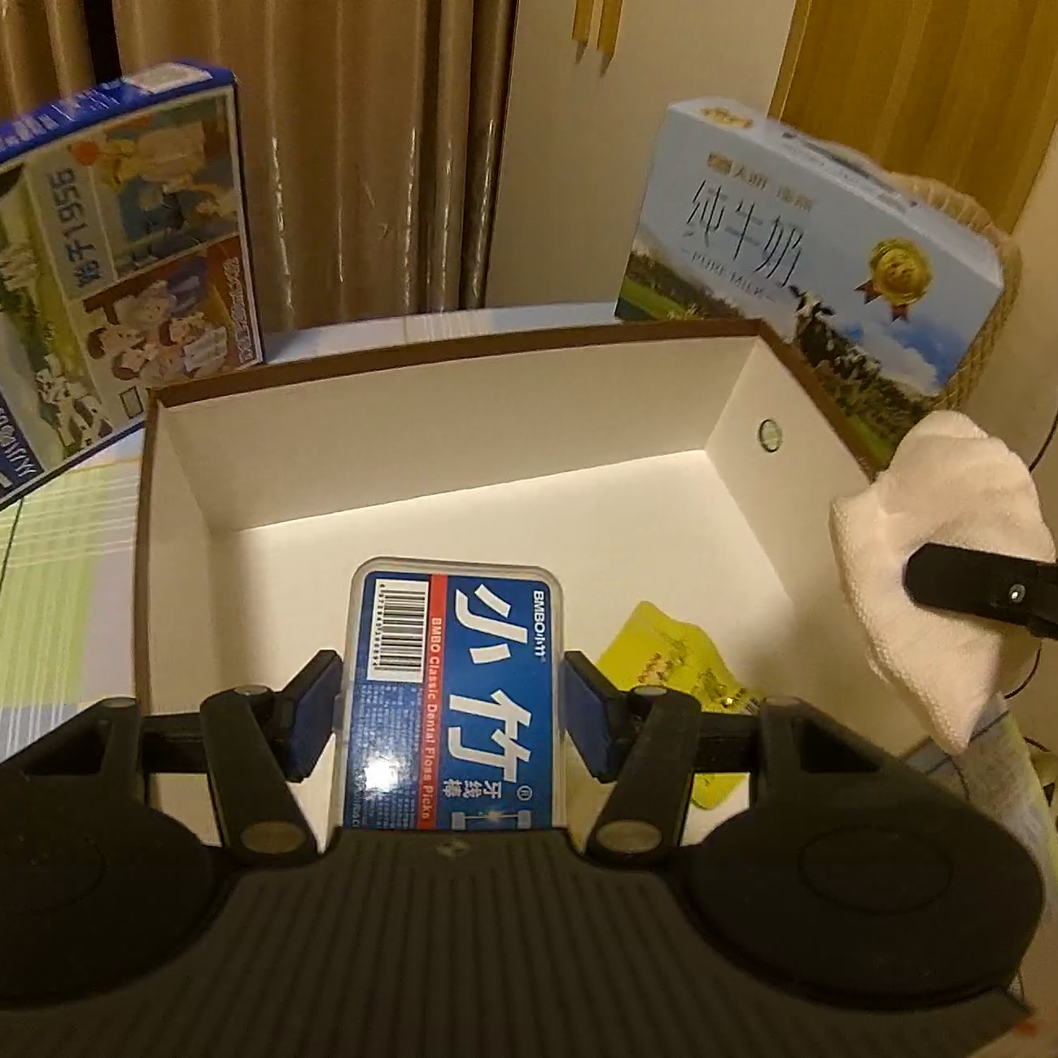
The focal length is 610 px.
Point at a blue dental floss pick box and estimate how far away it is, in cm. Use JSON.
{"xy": [454, 691], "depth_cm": 13.6}
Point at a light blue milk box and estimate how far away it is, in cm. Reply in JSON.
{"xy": [817, 254], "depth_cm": 34.4}
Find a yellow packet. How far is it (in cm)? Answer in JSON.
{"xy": [671, 660], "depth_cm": 29.4}
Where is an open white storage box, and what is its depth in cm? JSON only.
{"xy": [743, 400], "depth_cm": 35.5}
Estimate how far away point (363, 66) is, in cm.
96.8
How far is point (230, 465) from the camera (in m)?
0.303
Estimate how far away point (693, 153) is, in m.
0.361
